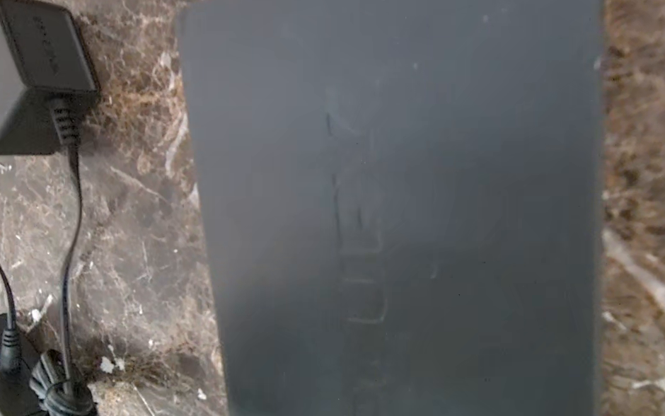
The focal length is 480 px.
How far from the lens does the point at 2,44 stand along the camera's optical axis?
0.644ft

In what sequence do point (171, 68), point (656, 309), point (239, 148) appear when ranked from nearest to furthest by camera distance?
point (656, 309) < point (239, 148) < point (171, 68)

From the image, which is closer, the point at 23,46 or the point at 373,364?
the point at 373,364

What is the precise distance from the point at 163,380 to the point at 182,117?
3.98 inches

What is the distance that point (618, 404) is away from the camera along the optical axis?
93mm

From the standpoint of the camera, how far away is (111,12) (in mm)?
199

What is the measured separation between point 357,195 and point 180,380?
5.29 inches

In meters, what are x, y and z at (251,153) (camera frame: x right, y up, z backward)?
(-0.018, 0.011, -0.120)

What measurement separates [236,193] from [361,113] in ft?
0.14

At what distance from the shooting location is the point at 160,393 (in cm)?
20.8

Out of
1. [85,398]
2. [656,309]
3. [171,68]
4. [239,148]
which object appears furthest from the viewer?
[85,398]

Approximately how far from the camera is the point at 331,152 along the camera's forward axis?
0.345 feet

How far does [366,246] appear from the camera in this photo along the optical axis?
10.2 cm

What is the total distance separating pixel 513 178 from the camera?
8.2 cm

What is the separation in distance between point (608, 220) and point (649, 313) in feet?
0.07

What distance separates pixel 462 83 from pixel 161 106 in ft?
0.42

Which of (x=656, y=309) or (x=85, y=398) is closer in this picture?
(x=656, y=309)

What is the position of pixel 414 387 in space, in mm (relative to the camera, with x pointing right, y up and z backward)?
(18, -36, -96)

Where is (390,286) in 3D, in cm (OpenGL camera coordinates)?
(1.3, -1.6, -9.8)

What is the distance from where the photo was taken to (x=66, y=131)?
0.21 m

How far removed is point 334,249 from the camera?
4.21 inches

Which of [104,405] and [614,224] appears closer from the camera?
[614,224]

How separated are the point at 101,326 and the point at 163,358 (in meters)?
0.04
